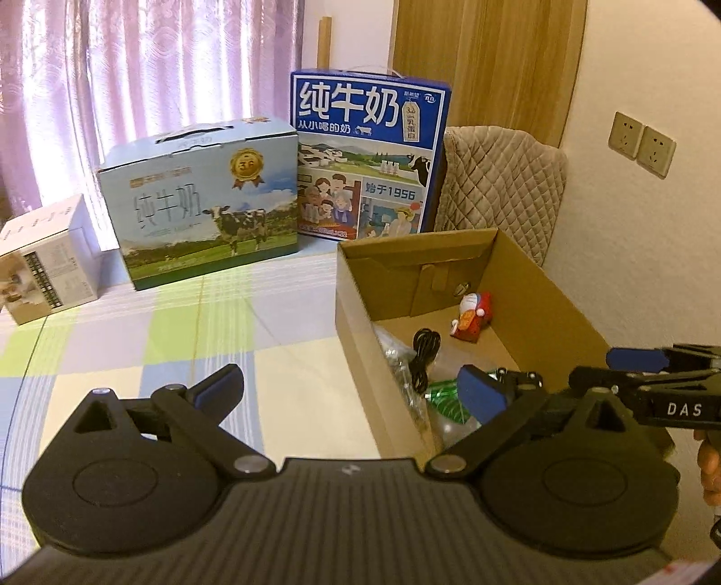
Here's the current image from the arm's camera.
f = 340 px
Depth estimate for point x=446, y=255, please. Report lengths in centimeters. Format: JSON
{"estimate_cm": 39.2}
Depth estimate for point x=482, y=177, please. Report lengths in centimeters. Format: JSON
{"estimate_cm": 62.2}
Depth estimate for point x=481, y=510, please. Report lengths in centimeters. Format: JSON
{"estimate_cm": 4.6}
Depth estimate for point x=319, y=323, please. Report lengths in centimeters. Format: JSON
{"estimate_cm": 43.5}
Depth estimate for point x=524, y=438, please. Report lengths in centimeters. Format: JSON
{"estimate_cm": 6.9}
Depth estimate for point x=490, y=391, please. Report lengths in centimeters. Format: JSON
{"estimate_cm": 10.4}
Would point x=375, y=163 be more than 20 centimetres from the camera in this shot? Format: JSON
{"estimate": true}
